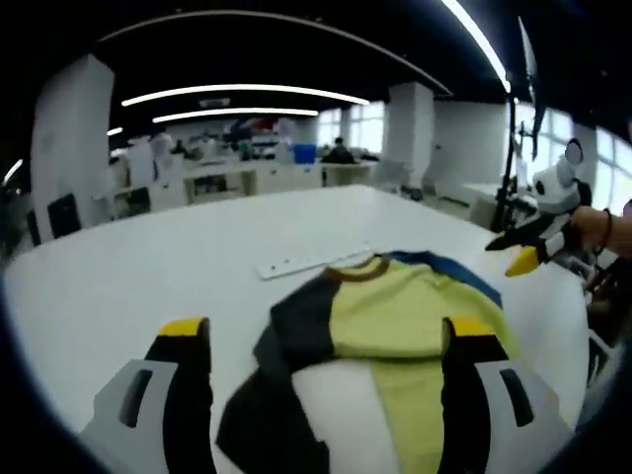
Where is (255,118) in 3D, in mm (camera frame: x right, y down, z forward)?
(-2004, -3327, 5254)

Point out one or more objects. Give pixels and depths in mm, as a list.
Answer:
- white table [148, 272]: 317 mm
- white power strip [311, 262]: 402 mm

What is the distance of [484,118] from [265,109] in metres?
5.733

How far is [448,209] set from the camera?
3.456m

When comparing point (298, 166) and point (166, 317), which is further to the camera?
point (298, 166)

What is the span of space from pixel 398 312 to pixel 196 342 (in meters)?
0.264

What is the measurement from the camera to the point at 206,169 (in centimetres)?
208.2

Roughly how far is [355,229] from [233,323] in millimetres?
400

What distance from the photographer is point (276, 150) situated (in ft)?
9.141

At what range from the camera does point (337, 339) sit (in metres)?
0.211

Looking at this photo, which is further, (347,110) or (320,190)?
(347,110)

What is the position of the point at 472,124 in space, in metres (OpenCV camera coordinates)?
(3.221, -2.321, 3.256)

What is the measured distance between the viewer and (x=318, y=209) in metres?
0.713

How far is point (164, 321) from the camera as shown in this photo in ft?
0.717

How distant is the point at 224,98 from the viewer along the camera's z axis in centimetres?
455.1

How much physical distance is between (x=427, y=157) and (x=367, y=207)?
4.045 metres

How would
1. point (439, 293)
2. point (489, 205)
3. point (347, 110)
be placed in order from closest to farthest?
1. point (439, 293)
2. point (489, 205)
3. point (347, 110)

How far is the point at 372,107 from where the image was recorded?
4852 mm
